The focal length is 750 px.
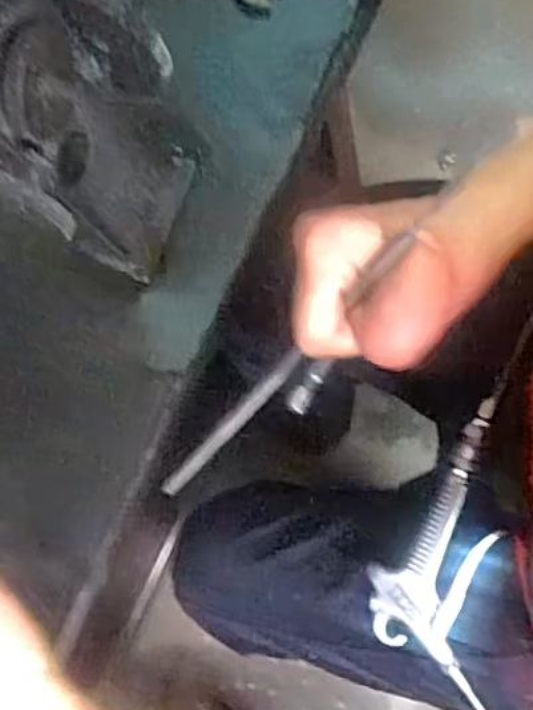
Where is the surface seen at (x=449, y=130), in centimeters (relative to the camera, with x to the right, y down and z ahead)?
(27.3, -33.1, 113.0)

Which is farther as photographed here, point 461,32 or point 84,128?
point 461,32

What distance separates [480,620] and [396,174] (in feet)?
2.593

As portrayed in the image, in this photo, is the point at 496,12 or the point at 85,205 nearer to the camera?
the point at 85,205

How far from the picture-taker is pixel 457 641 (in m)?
0.499

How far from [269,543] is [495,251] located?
0.334 metres

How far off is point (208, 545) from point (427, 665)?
19.3 cm

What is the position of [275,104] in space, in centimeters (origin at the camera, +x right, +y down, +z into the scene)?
(0.7, -16.2, 50.2)

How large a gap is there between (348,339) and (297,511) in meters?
0.299

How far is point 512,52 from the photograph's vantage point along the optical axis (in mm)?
1215

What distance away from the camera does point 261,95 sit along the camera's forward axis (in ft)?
1.650

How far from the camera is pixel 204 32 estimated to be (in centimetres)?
51.2

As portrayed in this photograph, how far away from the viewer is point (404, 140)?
3.671 feet

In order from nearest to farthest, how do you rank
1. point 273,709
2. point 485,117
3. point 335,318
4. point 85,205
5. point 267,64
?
point 335,318
point 85,205
point 267,64
point 273,709
point 485,117

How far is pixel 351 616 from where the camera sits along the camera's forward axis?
534 mm

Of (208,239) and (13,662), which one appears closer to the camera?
(13,662)

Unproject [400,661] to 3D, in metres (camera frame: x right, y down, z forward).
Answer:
(0.095, 0.217, 0.520)

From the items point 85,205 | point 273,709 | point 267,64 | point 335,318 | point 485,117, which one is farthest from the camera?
point 485,117

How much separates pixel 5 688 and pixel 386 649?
29.0 centimetres

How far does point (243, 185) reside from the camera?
1.618 feet

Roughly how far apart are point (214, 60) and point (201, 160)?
70 mm

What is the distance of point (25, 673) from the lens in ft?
1.043

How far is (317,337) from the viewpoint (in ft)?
1.010
